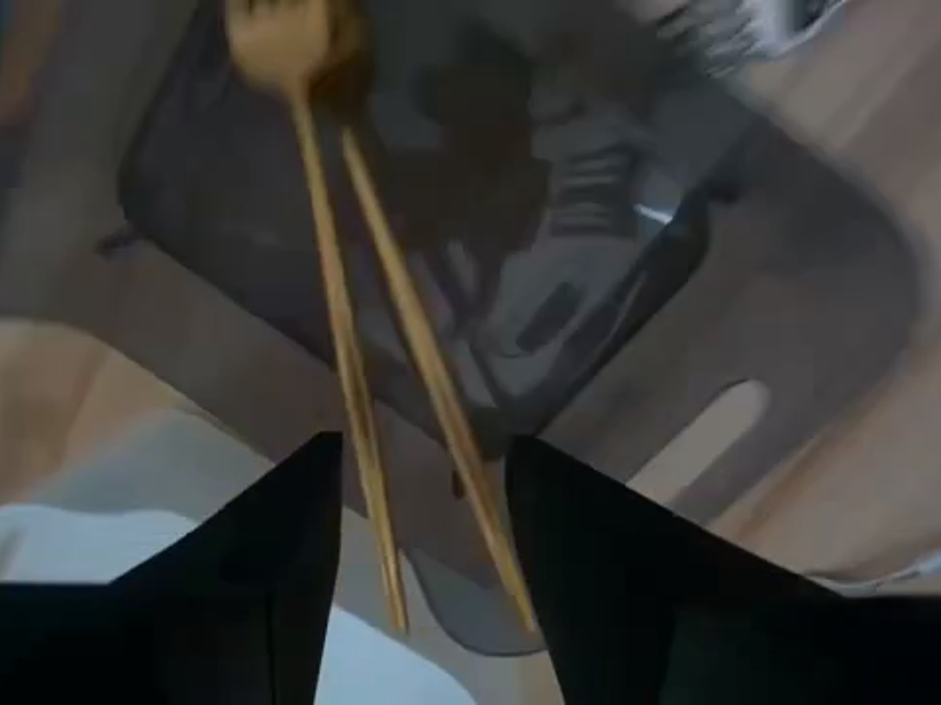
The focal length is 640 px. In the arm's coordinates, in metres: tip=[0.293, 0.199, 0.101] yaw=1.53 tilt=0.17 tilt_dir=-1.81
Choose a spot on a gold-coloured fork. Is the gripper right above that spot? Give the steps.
Gold-coloured fork: pixel (267, 65)
Spot straight below the gripper: (465, 312)
Offset right in the image ≈ -0.056 m
Offset up in the image ≈ 0.076 m
Image right, in the arm's axes = (cos(yaw), sin(yaw)) = (cos(1.53), sin(1.53)) = (0.041, 0.999)
Image up, in the arm's axes = (-sin(yaw), cos(yaw)) = (-0.999, 0.041)
Move = offset right × image right + offset up × image up = -0.056 × (0.041, 0.999) + 0.076 × (-0.999, 0.041) = (-0.078, -0.053) m
New position = tip + move = (0.293, 0.199) + (-0.078, -0.053) = (0.215, 0.146) m
Distance to move = √((-0.078)² + (-0.053)²) = 0.094 m
Lined up (within 0.02 m)? 0.094 ≥ 0.02, so no
